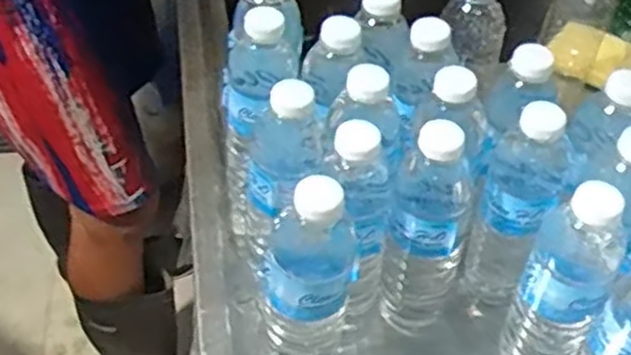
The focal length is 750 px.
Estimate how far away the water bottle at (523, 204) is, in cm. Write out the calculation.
Edges: (557, 105), (476, 309)
Real span: about 17.8 cm
Span in pixels = sqrt((557 - 476)^2 + (309 - 105)^2) = 219 px
Distance from the camera = focal length * real span / span in pixels = 750 * 17.8 / 219 = 61.0 cm
